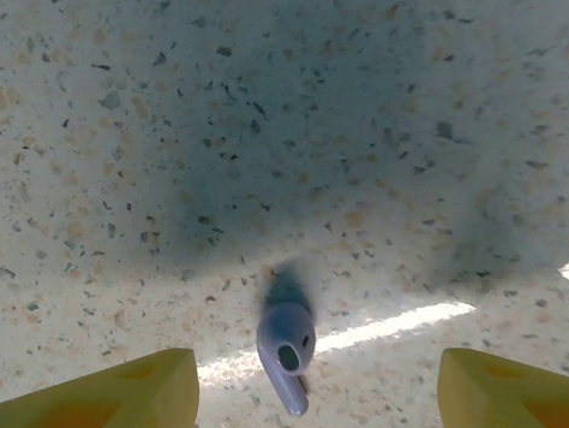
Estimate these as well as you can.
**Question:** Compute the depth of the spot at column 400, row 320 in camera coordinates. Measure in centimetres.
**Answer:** 11.2 centimetres

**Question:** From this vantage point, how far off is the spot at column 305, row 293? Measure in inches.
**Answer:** 4.4 inches

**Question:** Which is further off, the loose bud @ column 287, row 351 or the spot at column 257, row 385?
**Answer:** The spot at column 257, row 385

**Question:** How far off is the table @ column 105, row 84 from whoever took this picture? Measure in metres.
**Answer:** 0.102 metres

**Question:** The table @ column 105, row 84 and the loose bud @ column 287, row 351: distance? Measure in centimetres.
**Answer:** 6.9 centimetres

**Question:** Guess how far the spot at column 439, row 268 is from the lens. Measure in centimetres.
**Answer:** 10.6 centimetres

